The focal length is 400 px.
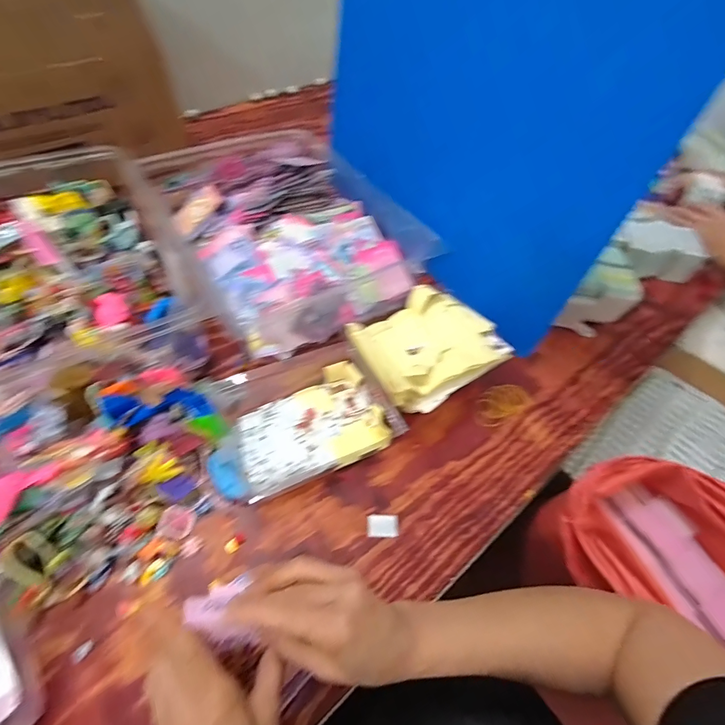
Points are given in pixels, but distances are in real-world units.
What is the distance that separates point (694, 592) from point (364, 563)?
0.360 meters

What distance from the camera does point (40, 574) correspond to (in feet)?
1.285

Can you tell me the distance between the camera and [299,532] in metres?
0.460

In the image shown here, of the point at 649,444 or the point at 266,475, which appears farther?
the point at 649,444

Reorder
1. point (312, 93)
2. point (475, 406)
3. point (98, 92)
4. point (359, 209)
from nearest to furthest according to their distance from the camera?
point (475, 406) < point (359, 209) < point (98, 92) < point (312, 93)

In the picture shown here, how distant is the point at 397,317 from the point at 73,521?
1.520 ft

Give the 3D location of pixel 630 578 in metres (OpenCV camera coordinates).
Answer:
(0.259, 0.209, 0.386)

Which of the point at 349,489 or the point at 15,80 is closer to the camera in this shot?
the point at 349,489

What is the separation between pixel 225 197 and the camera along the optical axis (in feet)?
2.196

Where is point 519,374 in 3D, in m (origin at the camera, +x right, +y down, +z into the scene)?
(0.244, 0.019, 0.620)

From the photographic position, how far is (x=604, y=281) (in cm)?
64.8

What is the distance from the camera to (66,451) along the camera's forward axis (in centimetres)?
42.9

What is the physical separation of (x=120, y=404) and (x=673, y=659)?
0.567 meters

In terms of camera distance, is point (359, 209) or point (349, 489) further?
point (359, 209)

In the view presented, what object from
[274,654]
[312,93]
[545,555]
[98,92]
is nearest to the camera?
[274,654]

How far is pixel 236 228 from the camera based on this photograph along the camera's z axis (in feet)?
2.097

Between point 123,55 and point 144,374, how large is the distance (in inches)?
27.23

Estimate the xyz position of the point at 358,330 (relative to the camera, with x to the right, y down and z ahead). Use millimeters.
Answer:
(-6, -45, 573)

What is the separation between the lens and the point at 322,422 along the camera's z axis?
0.536 metres

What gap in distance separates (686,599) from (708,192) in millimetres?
801

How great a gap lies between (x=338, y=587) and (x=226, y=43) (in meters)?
1.188

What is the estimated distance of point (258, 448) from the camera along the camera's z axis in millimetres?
513

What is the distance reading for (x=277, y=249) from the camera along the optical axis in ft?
2.069
